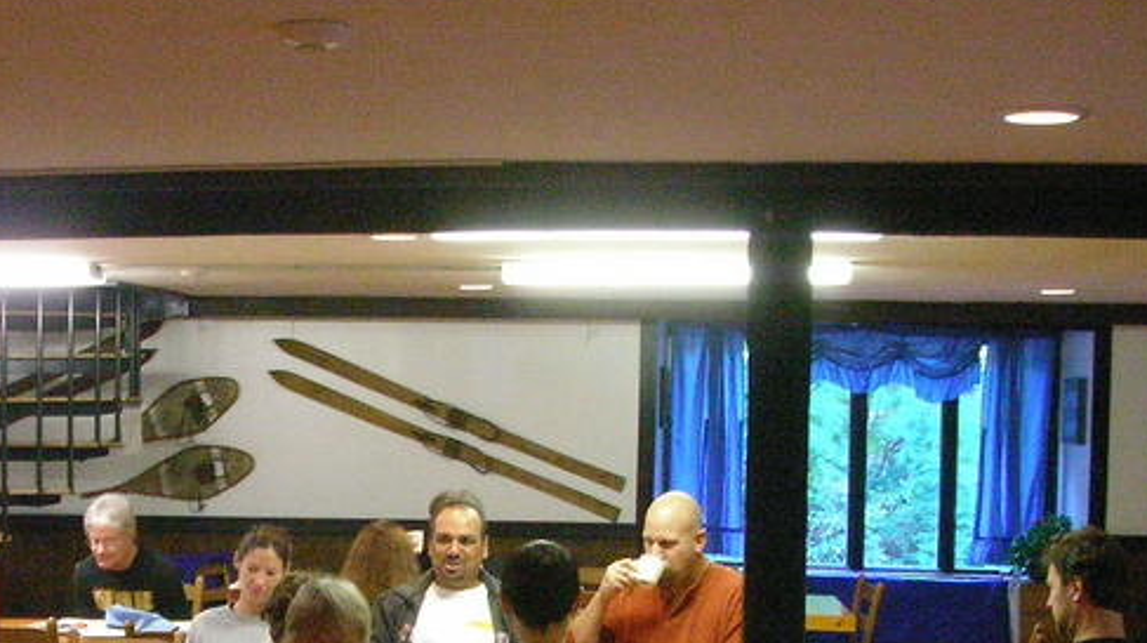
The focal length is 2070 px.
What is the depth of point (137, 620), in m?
8.510
